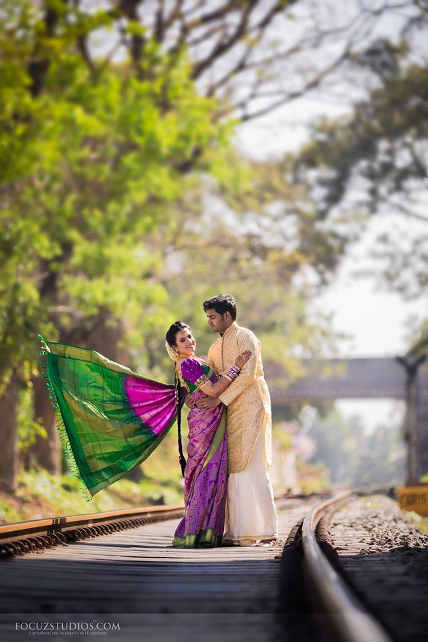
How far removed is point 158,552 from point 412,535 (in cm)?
363

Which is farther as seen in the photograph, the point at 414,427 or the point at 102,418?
the point at 414,427

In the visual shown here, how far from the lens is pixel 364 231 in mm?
55865

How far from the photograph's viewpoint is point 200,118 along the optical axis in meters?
38.6

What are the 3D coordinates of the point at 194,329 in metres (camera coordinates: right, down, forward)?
(-0.72, 0.31, 61.74)

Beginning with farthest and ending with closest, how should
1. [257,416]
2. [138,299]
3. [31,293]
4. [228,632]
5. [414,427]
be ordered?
[414,427] > [138,299] > [31,293] > [257,416] > [228,632]

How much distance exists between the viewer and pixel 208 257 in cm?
6987

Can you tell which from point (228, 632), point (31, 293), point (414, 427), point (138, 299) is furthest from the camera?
point (414, 427)

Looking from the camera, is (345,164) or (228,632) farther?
(345,164)

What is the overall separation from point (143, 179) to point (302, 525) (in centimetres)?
2252

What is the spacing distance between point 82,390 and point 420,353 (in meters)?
50.4

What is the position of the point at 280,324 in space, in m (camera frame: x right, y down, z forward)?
(3.07, 0.14, 77.70)

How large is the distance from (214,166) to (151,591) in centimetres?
3454

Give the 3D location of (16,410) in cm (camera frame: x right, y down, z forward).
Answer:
(-361, 163, 3073)

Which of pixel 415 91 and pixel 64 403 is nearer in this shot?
pixel 64 403

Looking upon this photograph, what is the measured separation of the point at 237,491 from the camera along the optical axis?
44.2 ft

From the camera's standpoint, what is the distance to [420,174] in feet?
162

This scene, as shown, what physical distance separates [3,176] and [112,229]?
7.04 m

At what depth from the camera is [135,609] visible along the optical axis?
7.30m

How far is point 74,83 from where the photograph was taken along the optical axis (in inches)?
1387

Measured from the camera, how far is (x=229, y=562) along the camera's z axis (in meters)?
10.7

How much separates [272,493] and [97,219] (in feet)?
76.4

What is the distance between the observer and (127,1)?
40446 millimetres
